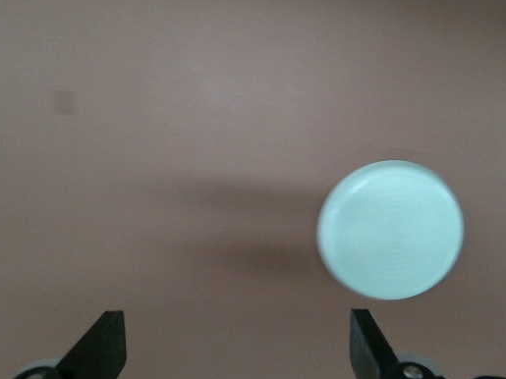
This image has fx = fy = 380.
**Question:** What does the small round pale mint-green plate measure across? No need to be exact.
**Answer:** 0.17 meters.

